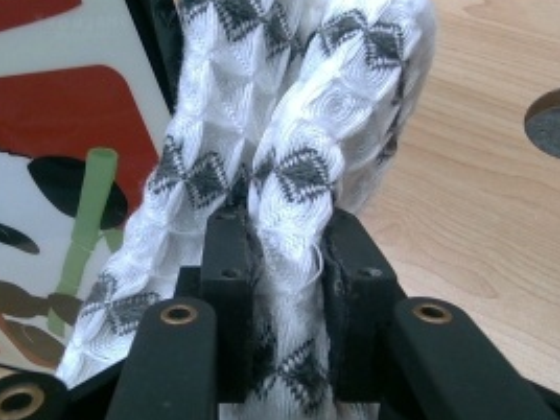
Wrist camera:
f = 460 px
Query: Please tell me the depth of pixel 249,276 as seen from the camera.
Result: around 7.7 cm
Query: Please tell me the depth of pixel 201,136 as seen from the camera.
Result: around 9.1 cm
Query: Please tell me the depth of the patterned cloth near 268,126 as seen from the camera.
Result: around 9.4 cm
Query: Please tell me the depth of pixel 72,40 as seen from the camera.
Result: around 9.6 cm
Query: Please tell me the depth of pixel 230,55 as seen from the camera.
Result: around 8.9 cm
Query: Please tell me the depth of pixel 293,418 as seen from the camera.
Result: around 8.1 cm
